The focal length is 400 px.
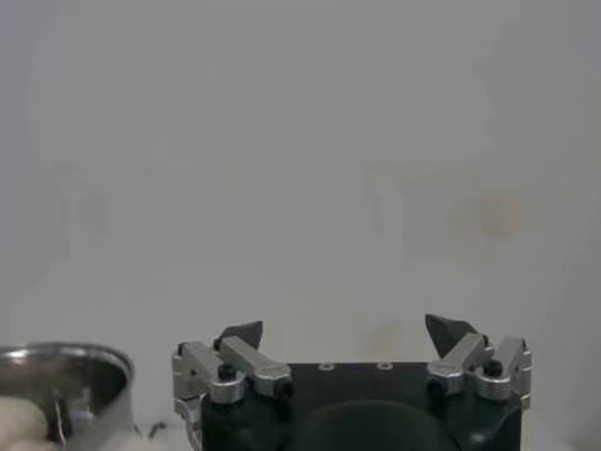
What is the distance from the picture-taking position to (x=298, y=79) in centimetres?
57.5

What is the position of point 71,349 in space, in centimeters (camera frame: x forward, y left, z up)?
(42.6, 23.5, -12.8)

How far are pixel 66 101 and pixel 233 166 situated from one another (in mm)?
284

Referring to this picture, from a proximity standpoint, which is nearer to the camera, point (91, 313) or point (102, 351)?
point (102, 351)

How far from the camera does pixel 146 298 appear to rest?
651 mm

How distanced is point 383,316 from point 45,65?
0.639 m

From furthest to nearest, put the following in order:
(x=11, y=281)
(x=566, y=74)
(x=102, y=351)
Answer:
(x=11, y=281)
(x=566, y=74)
(x=102, y=351)

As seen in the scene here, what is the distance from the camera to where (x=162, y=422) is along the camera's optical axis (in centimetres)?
65.6

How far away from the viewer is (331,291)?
591mm

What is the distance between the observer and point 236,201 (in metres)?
0.608

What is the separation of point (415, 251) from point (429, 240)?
24 mm

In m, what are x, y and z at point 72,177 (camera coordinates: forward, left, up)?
(0.656, 0.356, 0.076)

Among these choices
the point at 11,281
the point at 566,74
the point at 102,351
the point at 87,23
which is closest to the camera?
the point at 102,351

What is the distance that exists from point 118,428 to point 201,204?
14.36 inches

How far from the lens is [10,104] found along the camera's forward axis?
0.664m

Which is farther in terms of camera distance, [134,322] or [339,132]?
[134,322]

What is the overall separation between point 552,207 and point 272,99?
0.419m

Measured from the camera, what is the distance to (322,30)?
1.847 ft

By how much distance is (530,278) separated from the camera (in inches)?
21.25

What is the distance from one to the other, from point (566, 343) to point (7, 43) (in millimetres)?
945

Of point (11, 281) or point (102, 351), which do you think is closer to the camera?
point (102, 351)

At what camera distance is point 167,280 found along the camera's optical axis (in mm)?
641

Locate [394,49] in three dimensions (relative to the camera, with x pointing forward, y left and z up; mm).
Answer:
(548, -130, 240)
